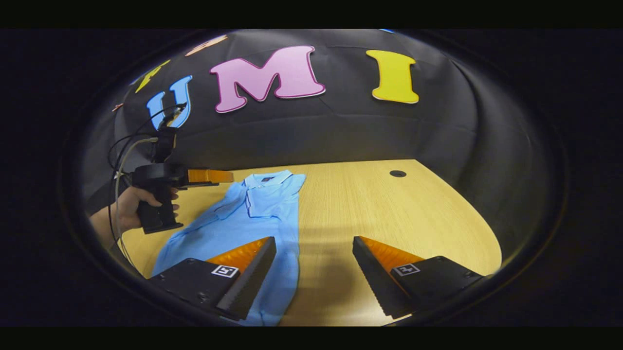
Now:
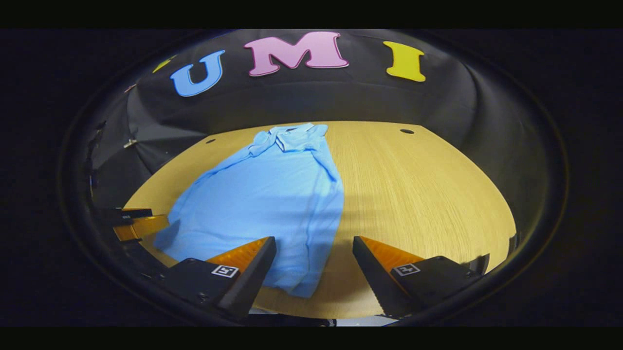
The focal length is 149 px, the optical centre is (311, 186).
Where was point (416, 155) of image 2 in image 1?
[408, 213]
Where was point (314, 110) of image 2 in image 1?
[291, 153]
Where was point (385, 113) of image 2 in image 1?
[373, 149]
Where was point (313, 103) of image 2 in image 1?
[289, 145]
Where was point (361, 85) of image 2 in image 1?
[343, 118]
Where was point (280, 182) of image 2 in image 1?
hidden
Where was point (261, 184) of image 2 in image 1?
hidden
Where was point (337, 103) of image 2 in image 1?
[316, 143]
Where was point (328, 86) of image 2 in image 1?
[303, 123]
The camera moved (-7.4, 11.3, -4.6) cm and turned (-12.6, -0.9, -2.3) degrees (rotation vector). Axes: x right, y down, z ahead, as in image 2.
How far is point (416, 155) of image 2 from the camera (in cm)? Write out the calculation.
Same point in image 1: (408, 213)
Lens distortion: too large to triangulate
Depth by eye ≈ 31.8 cm
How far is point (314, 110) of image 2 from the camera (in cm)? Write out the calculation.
Same point in image 1: (291, 153)
Lens distortion: too large to triangulate
Depth by eye ≈ 56.4 cm
